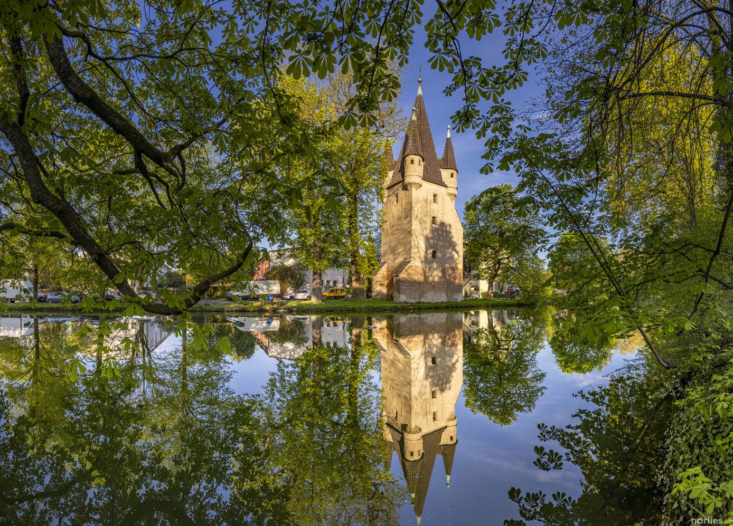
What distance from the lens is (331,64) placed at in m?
2.63

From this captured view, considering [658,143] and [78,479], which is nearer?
[78,479]

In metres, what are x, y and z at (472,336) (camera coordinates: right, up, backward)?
(4.41, -3.06, -13.28)

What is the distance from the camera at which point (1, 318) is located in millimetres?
24388

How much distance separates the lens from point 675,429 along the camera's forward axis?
3.60 meters

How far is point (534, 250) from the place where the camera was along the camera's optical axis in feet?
16.8

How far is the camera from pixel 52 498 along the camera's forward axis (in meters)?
3.50

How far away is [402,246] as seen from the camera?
28619 millimetres

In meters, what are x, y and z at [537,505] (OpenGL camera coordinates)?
(1.75, -2.48, -3.24)

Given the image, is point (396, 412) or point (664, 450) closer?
point (664, 450)

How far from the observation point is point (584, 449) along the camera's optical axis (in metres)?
4.25

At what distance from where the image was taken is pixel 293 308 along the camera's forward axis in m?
24.7

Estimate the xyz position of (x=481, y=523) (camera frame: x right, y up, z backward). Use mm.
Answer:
(1102, -2471, -3025)

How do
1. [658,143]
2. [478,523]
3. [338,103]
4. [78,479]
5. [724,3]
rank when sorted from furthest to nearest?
[338,103], [658,143], [724,3], [78,479], [478,523]

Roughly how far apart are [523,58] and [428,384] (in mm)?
5850

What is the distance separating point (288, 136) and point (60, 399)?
6729 mm

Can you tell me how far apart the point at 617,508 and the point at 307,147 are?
4768mm

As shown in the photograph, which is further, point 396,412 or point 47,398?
point 47,398

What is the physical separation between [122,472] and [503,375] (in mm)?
7011

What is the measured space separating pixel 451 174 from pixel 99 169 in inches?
1154

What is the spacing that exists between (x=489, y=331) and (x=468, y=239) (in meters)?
24.3

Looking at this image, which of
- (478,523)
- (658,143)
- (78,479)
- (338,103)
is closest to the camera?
(478,523)

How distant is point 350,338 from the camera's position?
12.6m
